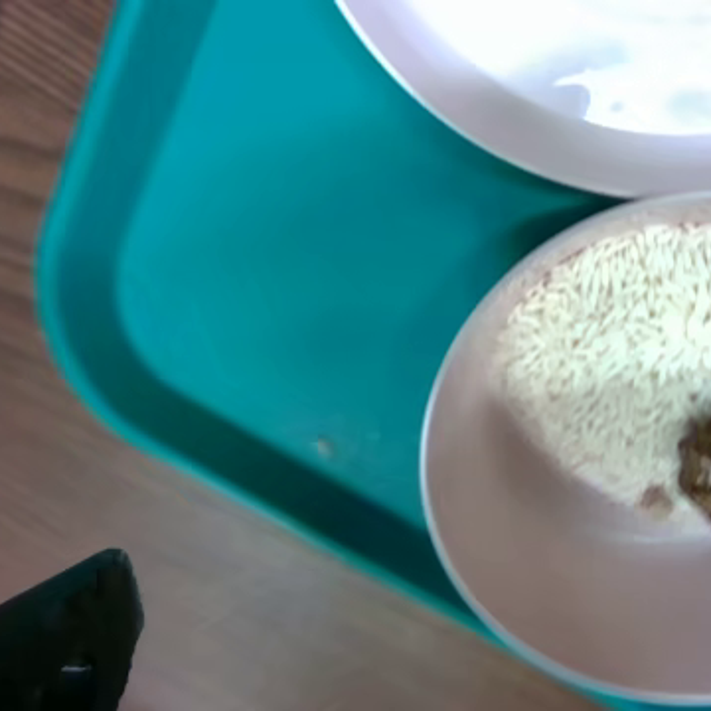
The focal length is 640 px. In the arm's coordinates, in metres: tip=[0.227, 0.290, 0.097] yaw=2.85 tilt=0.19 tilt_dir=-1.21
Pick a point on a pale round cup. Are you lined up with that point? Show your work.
Pale round cup: at (609, 601)
Going straight down, the gripper lands at: (471, 417)
Gap right in the image ≈ 0.038 m
Gap up in the image ≈ -0.052 m
Image right, in the arm's axes = (cos(yaw), sin(yaw)) = (cos(2.85), sin(2.85)) = (-0.958, 0.287)
Image up, in the arm's axes = (-sin(yaw), cos(yaw)) = (-0.287, -0.958)
Move = gap right · image right + gap up · image up = 0.038 · (-0.958, 0.287) + (-0.052) · (-0.287, -0.958) = (-0.021, 0.061) m
New position = tip + move = (0.227, 0.290) + (-0.021, 0.061) = (0.206, 0.351) m
Distance to move = √((-0.021)² + 0.061²) = 0.065 m
Lined up (within 0.02 m)? 0.065 ≥ 0.02, so no
